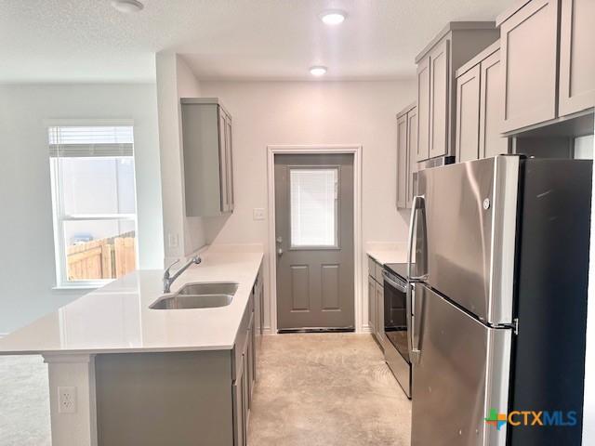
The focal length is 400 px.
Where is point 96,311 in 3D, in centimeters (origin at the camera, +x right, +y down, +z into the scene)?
(-110, 48, 218)

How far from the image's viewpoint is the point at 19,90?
13.4 ft

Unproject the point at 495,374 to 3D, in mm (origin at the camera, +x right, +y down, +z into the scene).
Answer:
(682, 525, 1379)

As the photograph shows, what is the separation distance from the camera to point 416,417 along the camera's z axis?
2.11 meters

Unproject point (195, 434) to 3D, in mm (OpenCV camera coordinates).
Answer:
(-454, 943, 1781)

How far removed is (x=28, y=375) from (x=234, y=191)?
247 centimetres

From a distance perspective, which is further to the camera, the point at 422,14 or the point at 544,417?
the point at 422,14

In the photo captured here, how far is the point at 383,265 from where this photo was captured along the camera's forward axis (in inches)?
135

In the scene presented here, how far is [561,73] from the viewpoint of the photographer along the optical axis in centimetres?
143

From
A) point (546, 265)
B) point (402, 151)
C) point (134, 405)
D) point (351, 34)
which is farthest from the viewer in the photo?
point (402, 151)

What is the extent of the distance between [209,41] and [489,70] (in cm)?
201

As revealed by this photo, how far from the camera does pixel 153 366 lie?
1.75 m

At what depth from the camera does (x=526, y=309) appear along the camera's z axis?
4.38 feet

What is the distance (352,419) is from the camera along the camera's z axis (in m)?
2.67

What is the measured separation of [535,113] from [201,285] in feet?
7.40

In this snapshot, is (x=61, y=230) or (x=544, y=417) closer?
(x=544, y=417)

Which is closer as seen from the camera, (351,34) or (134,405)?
(134,405)

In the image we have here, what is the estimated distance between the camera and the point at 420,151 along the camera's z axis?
3.10 meters

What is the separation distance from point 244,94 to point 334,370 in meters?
2.87

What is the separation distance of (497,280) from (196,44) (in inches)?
109

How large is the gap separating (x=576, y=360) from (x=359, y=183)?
10.1 ft

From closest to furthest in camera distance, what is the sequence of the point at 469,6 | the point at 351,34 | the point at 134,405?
1. the point at 134,405
2. the point at 469,6
3. the point at 351,34

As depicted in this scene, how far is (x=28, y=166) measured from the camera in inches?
163
